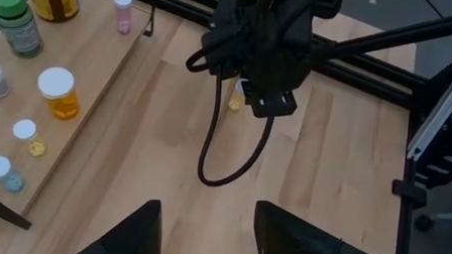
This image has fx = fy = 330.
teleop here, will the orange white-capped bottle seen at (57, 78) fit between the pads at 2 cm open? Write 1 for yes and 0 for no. 0
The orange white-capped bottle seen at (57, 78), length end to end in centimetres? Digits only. 7.3
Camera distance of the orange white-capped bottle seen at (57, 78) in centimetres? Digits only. 42.1
